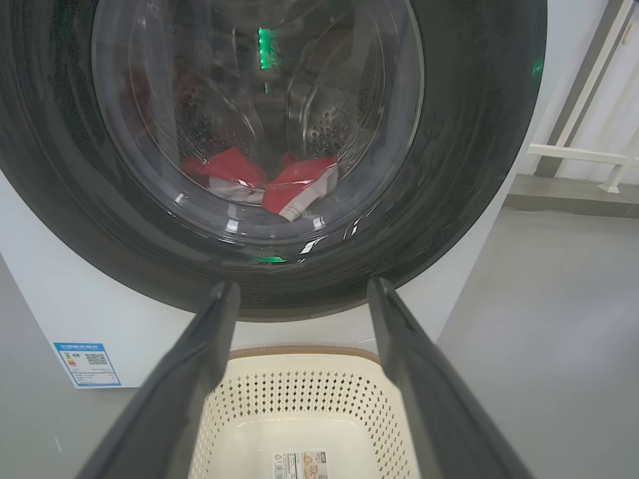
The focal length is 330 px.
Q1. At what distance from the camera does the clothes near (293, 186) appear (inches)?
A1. about 18 in

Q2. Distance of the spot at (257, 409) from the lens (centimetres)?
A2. about 53 cm

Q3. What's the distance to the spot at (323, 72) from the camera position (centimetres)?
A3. about 36 cm

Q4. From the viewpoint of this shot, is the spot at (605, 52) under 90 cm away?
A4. no

